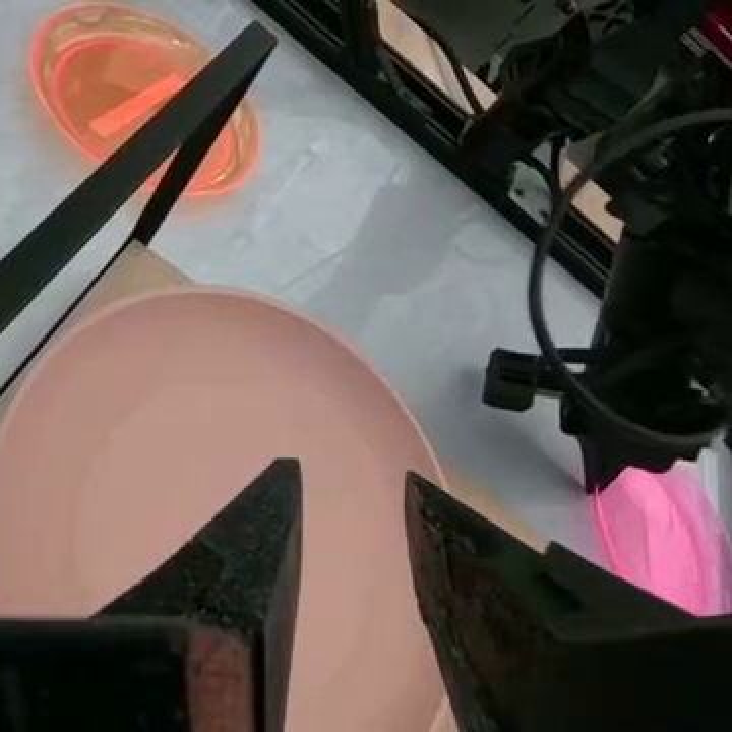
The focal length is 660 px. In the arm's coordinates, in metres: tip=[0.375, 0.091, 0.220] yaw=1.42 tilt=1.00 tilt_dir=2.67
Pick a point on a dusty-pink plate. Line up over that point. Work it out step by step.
Dusty-pink plate: pixel (198, 385)
Spot straight below the gripper: (68, 666)
Error right in the picture ≈ 0.020 m
Error up in the picture ≈ 0.097 m
Picture right, in the arm's axes = (cos(yaw), sin(yaw)) = (cos(1.42), sin(1.42)) = (0.150, 0.989)
Picture up, in the arm's axes = (-sin(yaw), cos(yaw)) = (-0.989, 0.150)
Move = error right · picture right + error up · picture up = 0.020 · (0.150, 0.989) + 0.097 · (-0.989, 0.150) = (-0.093, 0.034) m
Goal = tip + move = (0.375, 0.091) + (-0.093, 0.034) = (0.282, 0.125) m
Distance to move = √((-0.093)² + 0.034²) = 0.099 m
Lined up before moving (within 0.02 m)? 0.099 ≥ 0.02, so no
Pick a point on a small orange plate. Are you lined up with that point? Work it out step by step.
Small orange plate: pixel (116, 59)
Spot straight below the gripper: (68, 666)
Error right in the picture ≈ -0.036 m, ignoring height (the point only appears right of the landing spot because of the viewpoint)
Error up in the picture ≈ 0.364 m
Picture right, in the arm's axes = (cos(yaw), sin(yaw)) = (cos(1.42), sin(1.42)) = (0.150, 0.989)
Picture up, in the arm's axes = (-sin(yaw), cos(yaw)) = (-0.989, 0.150)
Move = error right · picture right + error up · picture up = -0.036 · (0.150, 0.989) + 0.364 · (-0.989, 0.150) = (-0.365, 0.019) m
Goal = tip + move = (0.375, 0.091) + (-0.365, 0.019) = (0.010, 0.110) m
Distance to move = √((-0.365)² + 0.019²) = 0.365 m
Lined up (within 0.02 m)? 0.365 ≥ 0.02, so no
